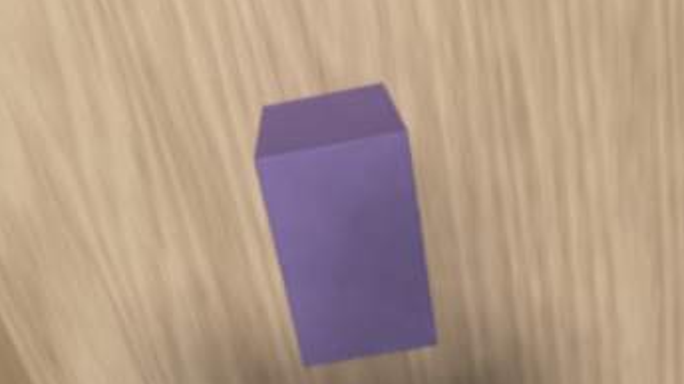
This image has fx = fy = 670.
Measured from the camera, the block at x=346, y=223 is 22.0 cm away.
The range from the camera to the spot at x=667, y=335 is 32.6 cm.
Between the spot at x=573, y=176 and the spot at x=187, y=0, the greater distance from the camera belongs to the spot at x=573, y=176.
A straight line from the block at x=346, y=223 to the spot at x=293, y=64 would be 7.8 cm long.
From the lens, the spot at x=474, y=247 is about 30.1 cm away.
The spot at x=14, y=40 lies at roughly 25.3 cm from the camera.
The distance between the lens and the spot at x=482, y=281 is 30.8 cm.
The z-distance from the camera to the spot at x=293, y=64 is 26.4 cm.
